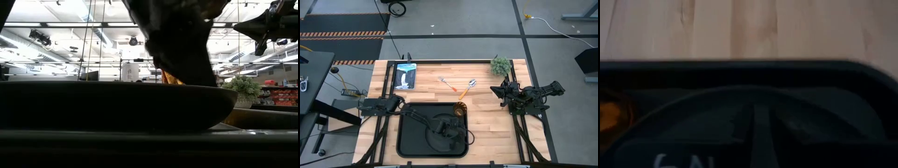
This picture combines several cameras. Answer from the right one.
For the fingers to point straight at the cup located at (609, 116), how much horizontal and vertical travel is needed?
Left 0.135m; down 0.016m.
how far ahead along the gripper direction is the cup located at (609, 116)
Around 0.018m.
